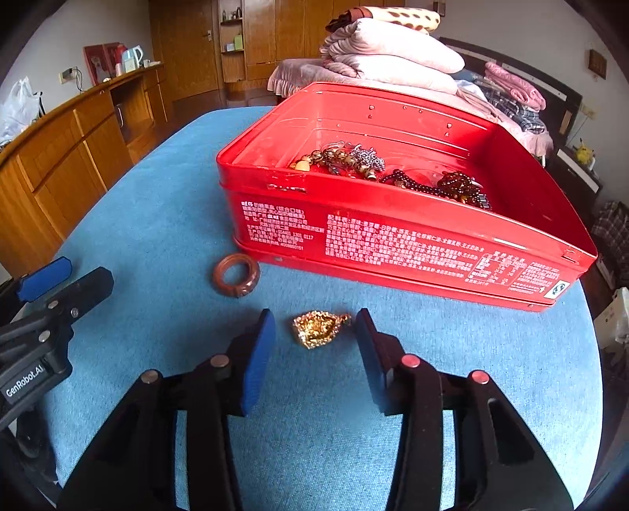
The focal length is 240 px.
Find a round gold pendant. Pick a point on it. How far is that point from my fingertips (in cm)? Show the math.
Where the fingertips would meet: pixel (317, 324), depth ≈ 12.9 cm
Round gold pendant: pixel (317, 327), depth ≈ 12.1 cm
Forward = object depth - fingertip depth = 12.1 - 12.9 = -0.8 cm
Right of the fingertips ≈ 0.0 cm
Down from the fingertips ≈ -0.1 cm
Distance = sqrt(forward^2 + right^2 + down^2) = sqrt((-0.8)^2 + 0.0^2 + (-0.1)^2) = 0.8 cm
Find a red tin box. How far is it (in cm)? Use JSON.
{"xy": [516, 254], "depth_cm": 9.4}
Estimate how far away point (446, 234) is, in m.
0.099
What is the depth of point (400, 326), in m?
0.124
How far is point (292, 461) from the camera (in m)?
0.080
